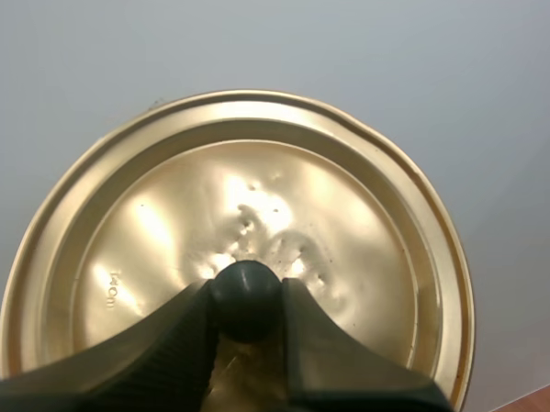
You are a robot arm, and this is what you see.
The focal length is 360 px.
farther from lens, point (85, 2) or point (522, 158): point (522, 158)
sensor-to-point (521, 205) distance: 445 mm
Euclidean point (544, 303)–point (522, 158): 241 mm
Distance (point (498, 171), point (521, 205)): 66 mm
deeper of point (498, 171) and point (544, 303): point (544, 303)
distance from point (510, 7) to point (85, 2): 405 mm
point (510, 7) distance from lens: 361 mm
